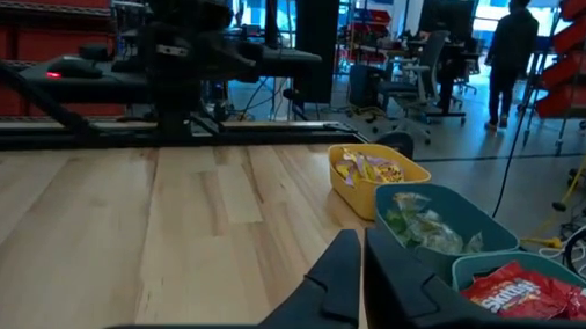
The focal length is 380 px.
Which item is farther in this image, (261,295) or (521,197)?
(521,197)

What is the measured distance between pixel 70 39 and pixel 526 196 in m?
3.238

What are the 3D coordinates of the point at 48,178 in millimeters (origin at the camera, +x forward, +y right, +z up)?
(557, -351, -22)

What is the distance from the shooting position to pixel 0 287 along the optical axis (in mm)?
335

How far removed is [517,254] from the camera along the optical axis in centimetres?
30.8

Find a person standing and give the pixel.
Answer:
(514, 45)

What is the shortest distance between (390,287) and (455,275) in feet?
0.849

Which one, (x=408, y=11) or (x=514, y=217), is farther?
(x=408, y=11)

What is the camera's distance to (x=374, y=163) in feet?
1.678

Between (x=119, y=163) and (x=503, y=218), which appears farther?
(x=503, y=218)

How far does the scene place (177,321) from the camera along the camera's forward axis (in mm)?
306

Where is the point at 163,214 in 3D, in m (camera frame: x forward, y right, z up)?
(0.474, -0.159, -0.063)

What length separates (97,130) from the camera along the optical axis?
2.272ft

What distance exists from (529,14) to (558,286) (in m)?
4.270

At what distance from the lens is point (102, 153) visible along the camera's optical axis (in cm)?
66.7

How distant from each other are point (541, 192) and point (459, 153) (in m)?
0.885

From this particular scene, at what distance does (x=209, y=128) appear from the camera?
2.496 feet

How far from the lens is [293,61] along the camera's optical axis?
1.104m
